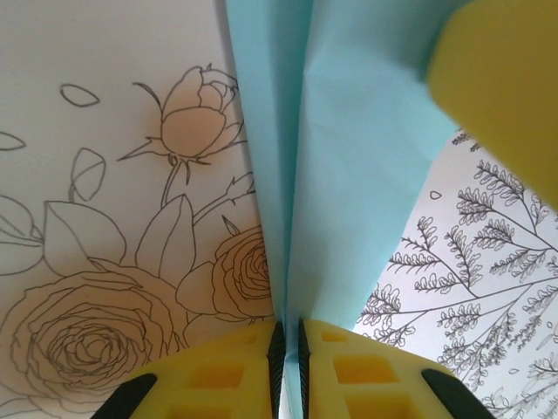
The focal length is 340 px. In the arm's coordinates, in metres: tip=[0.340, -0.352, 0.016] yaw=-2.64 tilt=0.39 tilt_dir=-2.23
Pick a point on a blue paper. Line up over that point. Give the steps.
Blue paper: at (372, 131)
Spot straight below the gripper: (288, 334)
Error right in the picture ≈ 0.020 m
Error up in the picture ≈ 0.054 m
Picture right, in the arm's axes = (cos(yaw), sin(yaw)) = (cos(-2.64), sin(-2.64)) = (-0.877, -0.481)
Picture up, in the arm's axes = (-sin(yaw), cos(yaw)) = (0.481, -0.877)
Move = error right × picture right + error up × picture up = 0.020 × (-0.877, -0.481) + 0.054 × (0.481, -0.877) = (0.008, -0.057) m
Goal = tip + move = (0.340, -0.352) + (0.008, -0.057) = (0.348, -0.409) m
Length of the move = √(0.008² + (-0.057)²) = 0.058 m
Lined up to begin with (within 0.02 m)? 0.058 ≥ 0.02, so no
